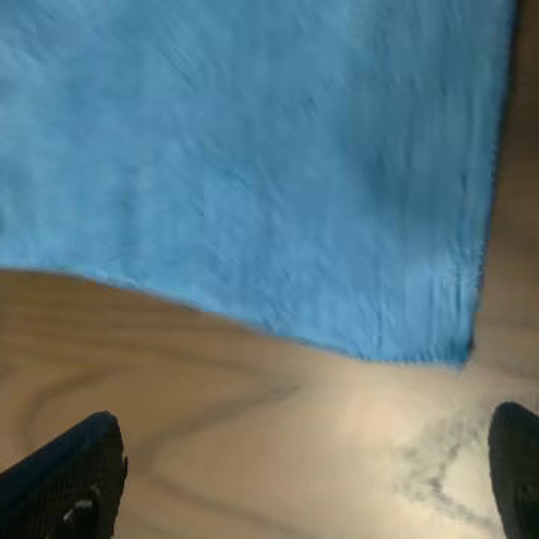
**Question:** How far must the arm move sideways so the gripper is aligned with the cloth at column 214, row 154 (cm)? Format: JSON Count right as positive.
**Answer:** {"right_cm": -3.1}

**Question:** would 20 centimeters of forward travel leave the gripper short of the cloth
Format: JSON
**Answer:** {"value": false}

**Question:** Compute the up-down displacement of the cloth from the gripper's pointing axis in the gripper's own frame. I need it in cm. Format: JSON Positive means up.
**Answer:** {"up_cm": 3.3}

